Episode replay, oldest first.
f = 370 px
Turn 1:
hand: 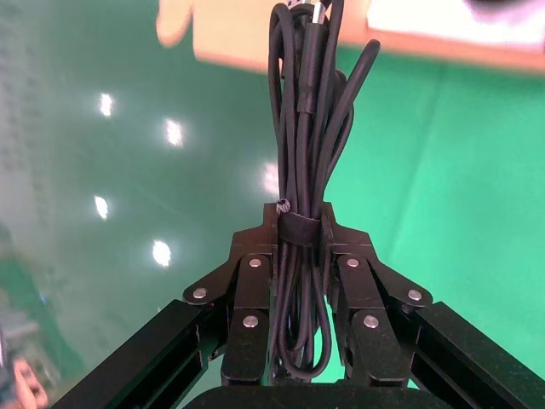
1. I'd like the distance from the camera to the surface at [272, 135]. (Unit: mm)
The surface at [272, 135] is at a depth of 425 mm.
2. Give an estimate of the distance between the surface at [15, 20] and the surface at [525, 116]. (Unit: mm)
The distance from the surface at [15, 20] to the surface at [525, 116] is 924 mm.
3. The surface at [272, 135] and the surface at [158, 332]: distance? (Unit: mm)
Straight-line distance, the surface at [272, 135] to the surface at [158, 332]: 353 mm.
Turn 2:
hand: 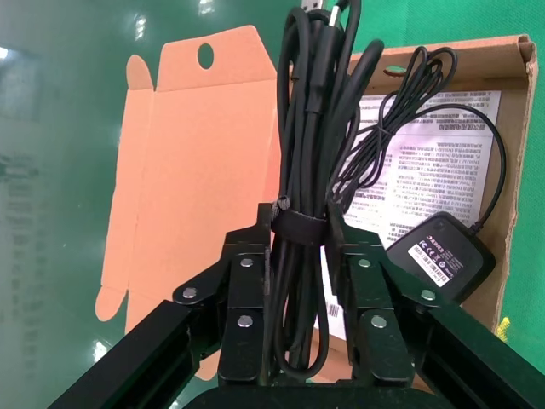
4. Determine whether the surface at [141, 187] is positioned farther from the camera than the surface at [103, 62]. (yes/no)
No
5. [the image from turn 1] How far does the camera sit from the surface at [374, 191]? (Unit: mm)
From the lens, the surface at [374, 191] is about 364 mm away.
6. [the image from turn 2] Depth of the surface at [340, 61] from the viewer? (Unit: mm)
Relative to the camera, the surface at [340, 61] sits at a depth of 143 mm.
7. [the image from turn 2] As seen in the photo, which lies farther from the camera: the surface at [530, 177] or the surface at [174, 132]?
For the surface at [530, 177] versus the surface at [174, 132], the deeper object is the surface at [174, 132].
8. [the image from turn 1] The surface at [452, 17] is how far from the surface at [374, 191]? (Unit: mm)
Measured in 3D, the distance from the surface at [374, 191] to the surface at [452, 17] is 160 mm.
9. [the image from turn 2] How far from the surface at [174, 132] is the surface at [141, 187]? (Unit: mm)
As the crow flies, the surface at [141, 187] to the surface at [174, 132] is 80 mm.
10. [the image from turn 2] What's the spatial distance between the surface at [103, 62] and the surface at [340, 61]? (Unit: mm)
A straight line from the surface at [103, 62] to the surface at [340, 61] would be 495 mm long.
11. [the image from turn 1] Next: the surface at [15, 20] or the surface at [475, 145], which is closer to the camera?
For the surface at [15, 20] versus the surface at [475, 145], closer to the camera is the surface at [475, 145].
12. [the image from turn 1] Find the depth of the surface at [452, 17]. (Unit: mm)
Along the camera's viewing axis, the surface at [452, 17] is 295 mm out.
